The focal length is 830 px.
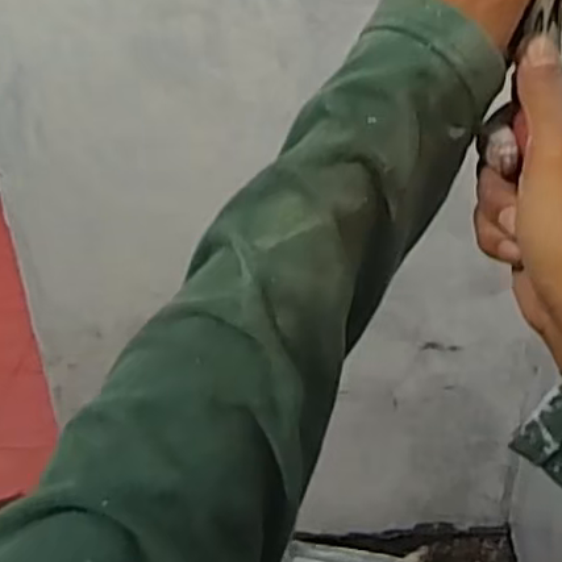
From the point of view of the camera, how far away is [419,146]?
1.167 ft

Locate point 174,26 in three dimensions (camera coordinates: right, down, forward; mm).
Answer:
(-147, -354, 1165)

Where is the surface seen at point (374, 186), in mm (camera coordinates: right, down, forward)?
(39, -40, 343)

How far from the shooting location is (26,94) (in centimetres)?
123.5

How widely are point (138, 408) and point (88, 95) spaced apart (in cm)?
98.2

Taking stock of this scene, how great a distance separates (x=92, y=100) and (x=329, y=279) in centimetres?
97.1

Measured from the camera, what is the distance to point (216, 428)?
319mm

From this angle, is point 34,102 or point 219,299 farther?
point 34,102

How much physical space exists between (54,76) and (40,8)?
0.322 ft

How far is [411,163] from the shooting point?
0.348 meters

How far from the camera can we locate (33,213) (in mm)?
1336

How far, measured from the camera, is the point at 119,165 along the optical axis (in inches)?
50.03

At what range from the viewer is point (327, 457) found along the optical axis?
168.9 centimetres

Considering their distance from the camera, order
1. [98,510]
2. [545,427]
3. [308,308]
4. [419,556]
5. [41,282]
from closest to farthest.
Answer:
[98,510] < [308,308] < [545,427] < [41,282] < [419,556]

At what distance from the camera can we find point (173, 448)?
31.2 centimetres

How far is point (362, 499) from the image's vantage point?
5.760 ft

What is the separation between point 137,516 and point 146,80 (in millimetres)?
985

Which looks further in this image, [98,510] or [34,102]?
[34,102]

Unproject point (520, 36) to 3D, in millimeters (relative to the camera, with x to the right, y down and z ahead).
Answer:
(109, -112, 366)

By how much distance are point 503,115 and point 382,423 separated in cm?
128.3

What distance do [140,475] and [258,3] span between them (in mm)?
943

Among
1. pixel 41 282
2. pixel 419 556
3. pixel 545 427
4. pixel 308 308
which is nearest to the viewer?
pixel 308 308

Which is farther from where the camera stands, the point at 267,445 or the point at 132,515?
the point at 267,445
